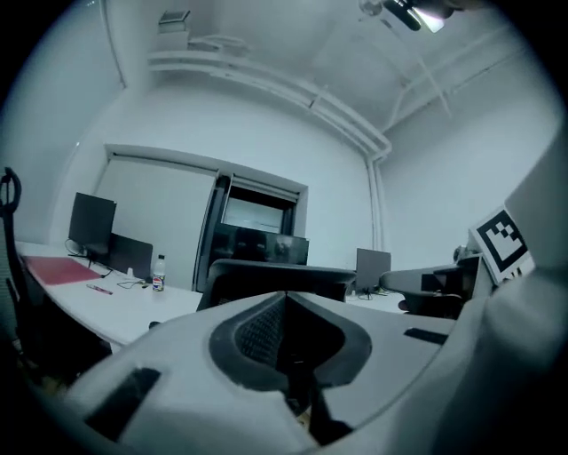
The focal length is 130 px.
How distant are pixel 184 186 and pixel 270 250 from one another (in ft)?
3.21

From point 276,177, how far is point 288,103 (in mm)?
1240

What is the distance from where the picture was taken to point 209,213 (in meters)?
1.13

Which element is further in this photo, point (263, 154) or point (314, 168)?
point (314, 168)

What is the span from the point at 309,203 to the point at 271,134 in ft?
2.85

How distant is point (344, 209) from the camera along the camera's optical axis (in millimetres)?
1481

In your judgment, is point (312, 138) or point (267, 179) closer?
point (267, 179)

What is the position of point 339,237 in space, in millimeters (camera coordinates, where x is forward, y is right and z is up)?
(1364, 589, -113)

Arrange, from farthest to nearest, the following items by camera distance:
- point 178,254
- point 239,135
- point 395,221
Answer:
1. point 395,221
2. point 239,135
3. point 178,254

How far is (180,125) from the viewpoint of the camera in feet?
3.02

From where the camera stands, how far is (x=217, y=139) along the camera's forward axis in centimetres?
104.8

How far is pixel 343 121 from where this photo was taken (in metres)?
1.41

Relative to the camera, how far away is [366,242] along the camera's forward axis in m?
1.55

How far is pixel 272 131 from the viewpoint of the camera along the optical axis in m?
1.30

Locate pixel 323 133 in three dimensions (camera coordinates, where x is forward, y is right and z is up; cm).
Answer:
(162.9, 55.5, 132.3)

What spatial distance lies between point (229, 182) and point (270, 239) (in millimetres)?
814

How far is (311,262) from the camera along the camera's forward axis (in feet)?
3.84
